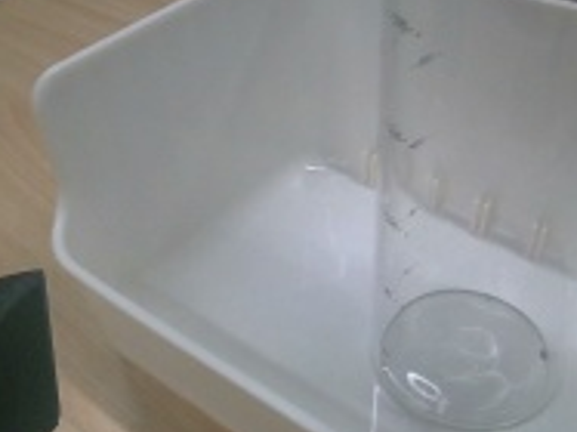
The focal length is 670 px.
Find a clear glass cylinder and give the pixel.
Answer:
[501, 162]

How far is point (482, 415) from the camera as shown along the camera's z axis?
19.0 cm

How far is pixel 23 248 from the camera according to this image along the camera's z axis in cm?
27.3

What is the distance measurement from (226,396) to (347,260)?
9.7 centimetres

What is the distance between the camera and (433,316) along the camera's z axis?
0.171 meters

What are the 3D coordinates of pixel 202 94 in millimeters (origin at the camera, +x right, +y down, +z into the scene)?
(-30, -42, 236)

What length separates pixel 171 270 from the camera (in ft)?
0.819

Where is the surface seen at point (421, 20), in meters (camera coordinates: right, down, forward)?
(0.026, -0.038, 0.132)

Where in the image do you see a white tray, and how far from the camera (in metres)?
(149, 115), 0.219 metres

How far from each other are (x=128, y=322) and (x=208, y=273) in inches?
2.92

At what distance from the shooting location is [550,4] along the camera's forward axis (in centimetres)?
11.9

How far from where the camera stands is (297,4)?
0.843 ft

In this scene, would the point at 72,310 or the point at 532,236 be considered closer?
the point at 532,236

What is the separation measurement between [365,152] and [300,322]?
0.086 metres

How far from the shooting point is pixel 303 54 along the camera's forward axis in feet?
0.883

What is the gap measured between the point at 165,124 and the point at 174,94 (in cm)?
1.1

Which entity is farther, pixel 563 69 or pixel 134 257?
pixel 134 257

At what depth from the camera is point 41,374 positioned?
0.087 metres

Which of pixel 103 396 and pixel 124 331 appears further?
pixel 103 396
